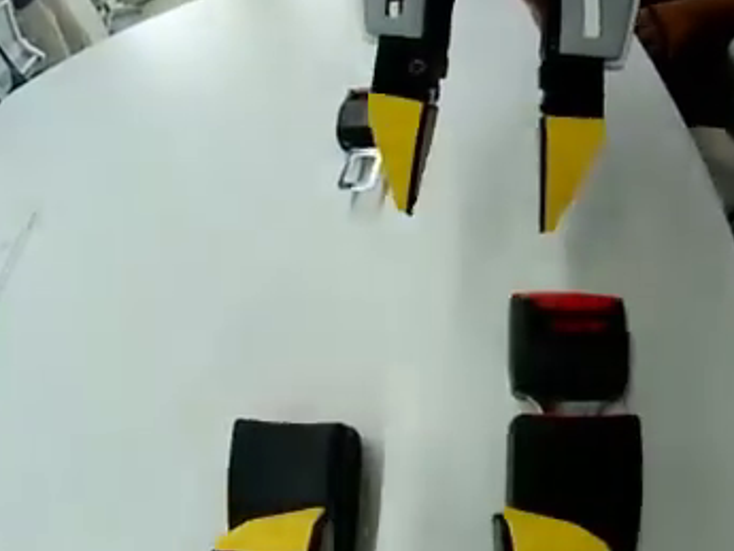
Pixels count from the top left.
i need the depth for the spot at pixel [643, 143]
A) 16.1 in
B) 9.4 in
B)
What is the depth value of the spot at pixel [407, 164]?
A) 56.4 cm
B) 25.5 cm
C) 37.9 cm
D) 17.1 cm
D)
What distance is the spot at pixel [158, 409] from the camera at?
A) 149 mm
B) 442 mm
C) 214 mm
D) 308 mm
C)
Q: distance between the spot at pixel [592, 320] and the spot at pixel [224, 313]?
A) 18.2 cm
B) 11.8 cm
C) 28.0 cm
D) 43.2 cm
A)
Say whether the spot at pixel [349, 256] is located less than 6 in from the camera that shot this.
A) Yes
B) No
B)
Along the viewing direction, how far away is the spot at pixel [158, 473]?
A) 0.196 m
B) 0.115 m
A)
